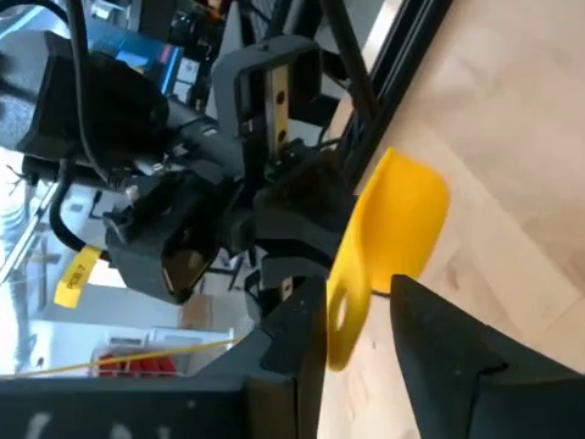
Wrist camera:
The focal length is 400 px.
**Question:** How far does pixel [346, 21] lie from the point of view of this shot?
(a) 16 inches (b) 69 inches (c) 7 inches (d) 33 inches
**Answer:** a

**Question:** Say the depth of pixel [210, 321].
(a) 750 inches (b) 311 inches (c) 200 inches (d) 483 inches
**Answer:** c

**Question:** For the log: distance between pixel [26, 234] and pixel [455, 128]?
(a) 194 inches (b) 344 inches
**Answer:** a

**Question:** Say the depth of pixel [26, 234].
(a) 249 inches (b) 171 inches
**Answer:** b

